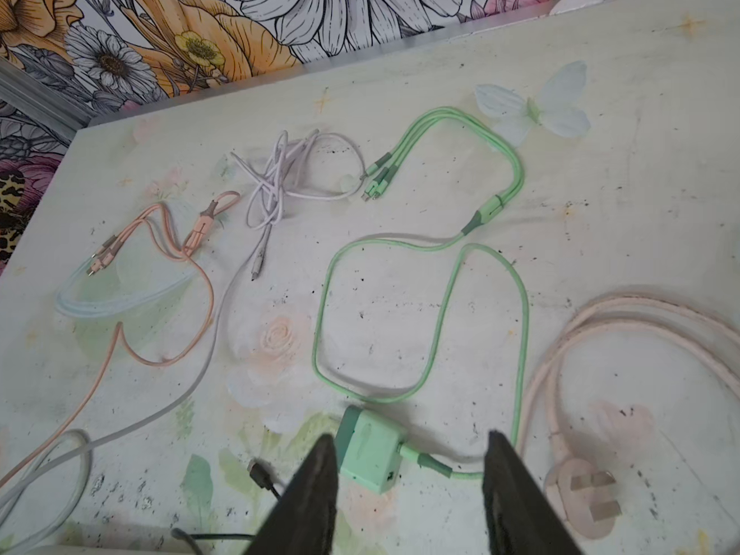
whats closer to the camera the green charger cube or the plug near (x=578, y=488)
The plug
Ignore everything else; how wide is the green charger cube?
4.9 centimeters
